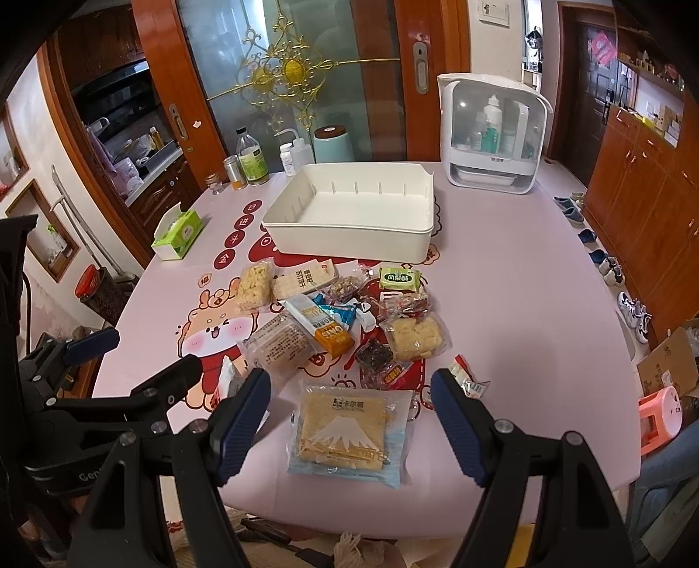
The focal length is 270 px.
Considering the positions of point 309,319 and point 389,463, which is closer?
point 389,463

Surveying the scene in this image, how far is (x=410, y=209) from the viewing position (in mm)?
575

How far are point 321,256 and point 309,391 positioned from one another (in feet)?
0.902

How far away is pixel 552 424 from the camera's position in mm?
269

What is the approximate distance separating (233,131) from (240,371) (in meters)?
0.771

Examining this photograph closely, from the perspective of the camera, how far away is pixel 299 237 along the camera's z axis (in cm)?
47.6

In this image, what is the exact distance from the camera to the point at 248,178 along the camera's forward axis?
73.6 centimetres

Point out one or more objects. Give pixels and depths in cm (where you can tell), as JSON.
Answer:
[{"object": "empty white bin", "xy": [420, 219], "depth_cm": 55.1}, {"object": "pink stool", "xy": [662, 411]}, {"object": "blue Mount Fuji cracker pack", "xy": [345, 431], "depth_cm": 29.5}]

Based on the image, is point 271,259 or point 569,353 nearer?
point 569,353

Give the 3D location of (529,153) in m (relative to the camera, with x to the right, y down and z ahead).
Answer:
(0.435, -0.357, 0.465)

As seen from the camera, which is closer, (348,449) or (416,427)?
(348,449)

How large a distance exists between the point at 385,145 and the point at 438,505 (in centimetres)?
89.6

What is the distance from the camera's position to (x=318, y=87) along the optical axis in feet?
1.903

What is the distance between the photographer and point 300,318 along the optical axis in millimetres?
382

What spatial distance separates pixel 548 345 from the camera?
1.119 feet

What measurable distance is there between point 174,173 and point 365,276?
172.9cm

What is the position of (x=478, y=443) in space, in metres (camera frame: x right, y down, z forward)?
(0.041, 0.046, 0.070)

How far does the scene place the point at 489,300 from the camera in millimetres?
409
